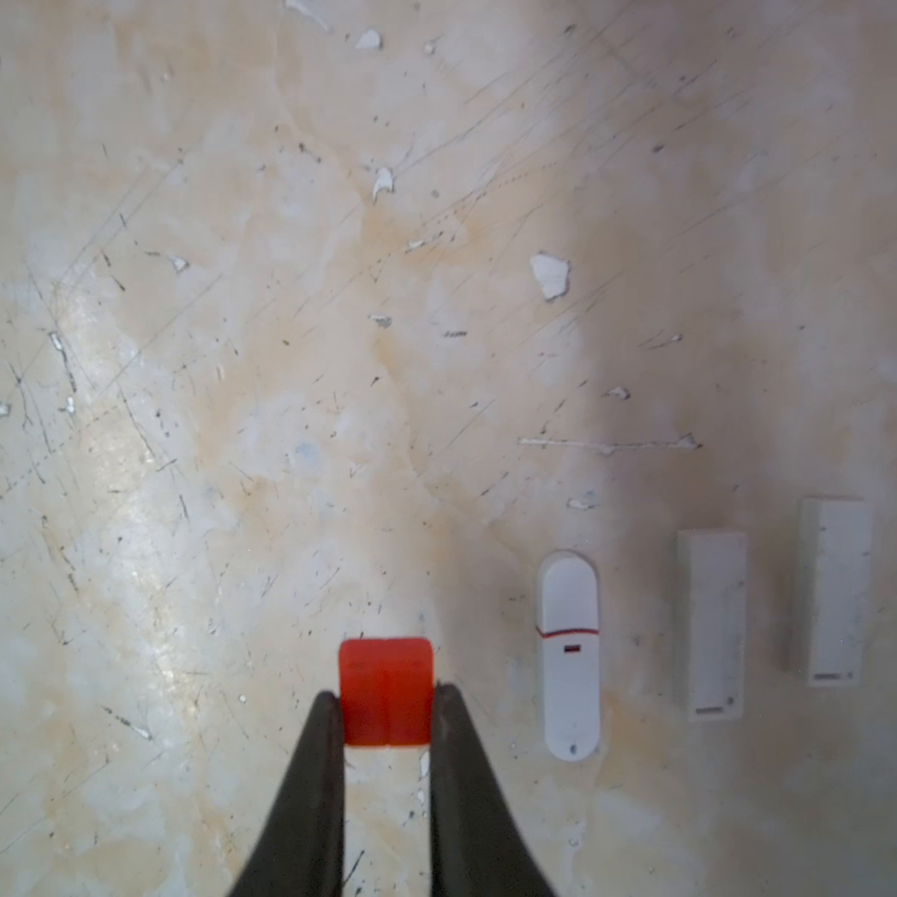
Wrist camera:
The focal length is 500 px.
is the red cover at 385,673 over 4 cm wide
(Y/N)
N.
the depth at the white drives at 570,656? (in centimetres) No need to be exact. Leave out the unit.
15
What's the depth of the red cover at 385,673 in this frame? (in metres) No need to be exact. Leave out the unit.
0.09
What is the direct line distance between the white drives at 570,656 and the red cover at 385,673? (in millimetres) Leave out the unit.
88
